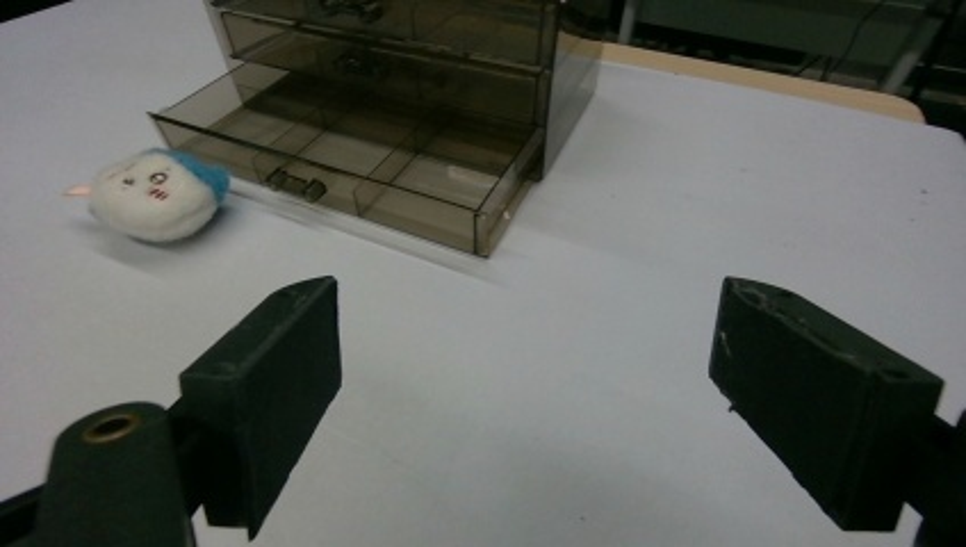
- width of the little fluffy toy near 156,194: 2.3 inches.
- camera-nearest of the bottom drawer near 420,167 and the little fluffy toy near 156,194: The little fluffy toy.
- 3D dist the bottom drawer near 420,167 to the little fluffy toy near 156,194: 5.6 inches.
